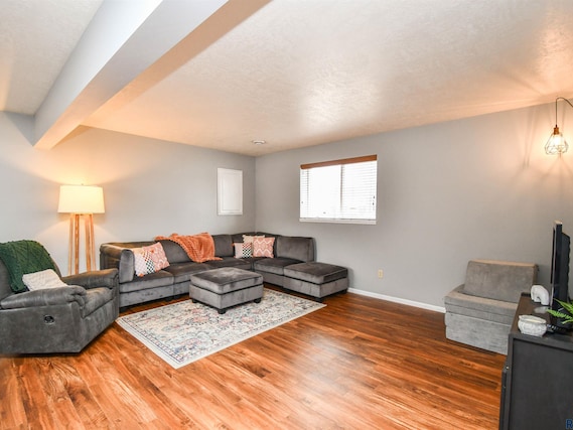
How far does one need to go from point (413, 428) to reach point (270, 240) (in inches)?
152

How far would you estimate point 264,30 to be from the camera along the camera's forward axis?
1.80 metres

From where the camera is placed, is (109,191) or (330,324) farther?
(109,191)

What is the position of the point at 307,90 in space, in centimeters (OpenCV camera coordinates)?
(19, -118, 276)

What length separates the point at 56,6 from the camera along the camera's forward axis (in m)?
1.59

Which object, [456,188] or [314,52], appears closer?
[314,52]

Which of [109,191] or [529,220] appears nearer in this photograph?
[529,220]

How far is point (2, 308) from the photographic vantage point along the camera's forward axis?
235 cm

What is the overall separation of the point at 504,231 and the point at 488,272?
0.63 metres

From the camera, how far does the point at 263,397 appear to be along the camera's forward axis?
6.70ft

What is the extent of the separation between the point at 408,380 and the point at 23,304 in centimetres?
321

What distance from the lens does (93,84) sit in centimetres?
181

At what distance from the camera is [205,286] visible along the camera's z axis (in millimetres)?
3666

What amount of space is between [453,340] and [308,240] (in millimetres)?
2585

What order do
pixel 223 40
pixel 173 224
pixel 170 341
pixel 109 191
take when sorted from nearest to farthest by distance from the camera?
pixel 223 40 < pixel 170 341 < pixel 109 191 < pixel 173 224

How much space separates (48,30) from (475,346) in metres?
4.27

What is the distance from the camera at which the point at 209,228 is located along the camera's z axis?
5.50m

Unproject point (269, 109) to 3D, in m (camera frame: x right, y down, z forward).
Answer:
(-0.20, -1.19, 3.28)

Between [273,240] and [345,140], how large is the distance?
7.11 feet

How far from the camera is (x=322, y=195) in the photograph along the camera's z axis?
5159mm

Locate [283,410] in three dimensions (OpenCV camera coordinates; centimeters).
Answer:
(-2, 128, 192)

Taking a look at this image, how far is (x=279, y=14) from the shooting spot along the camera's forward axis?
5.42ft

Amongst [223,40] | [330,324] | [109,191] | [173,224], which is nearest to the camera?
[223,40]
